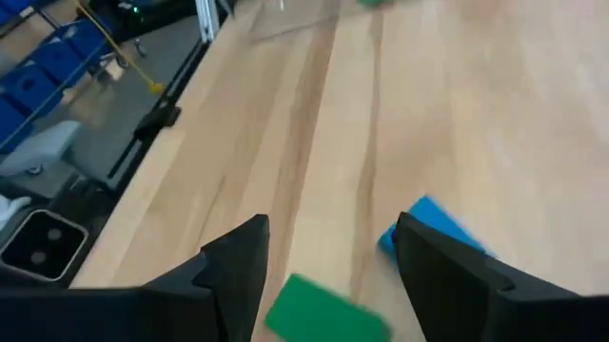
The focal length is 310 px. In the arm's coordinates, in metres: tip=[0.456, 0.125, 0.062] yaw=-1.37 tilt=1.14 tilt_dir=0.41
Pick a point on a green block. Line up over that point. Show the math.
Green block: pixel (324, 309)
Where the gripper would land: (377, 286)
Error right in the picture ~ -0.023 m
Error up in the picture ~ -0.013 m
Picture right, in the arm's axes = (cos(yaw), sin(yaw)) = (cos(-1.37), sin(-1.37)) = (0.199, -0.980)
Picture up, in the arm's axes = (-sin(yaw), cos(yaw)) = (0.980, 0.199)
Move = error right * picture right + error up * picture up = -0.023 * (0.199, -0.980) + (-0.013) * (0.980, 0.199) = (-0.017, 0.020) m
Target = tip + move = (0.456, 0.125) + (-0.017, 0.020) = (0.439, 0.145) m
Distance to move = sqrt((-0.017)**2 + 0.020**2) = 0.026 m
Already lined up (within 0.02 m)? 0.026 >= 0.02, so no
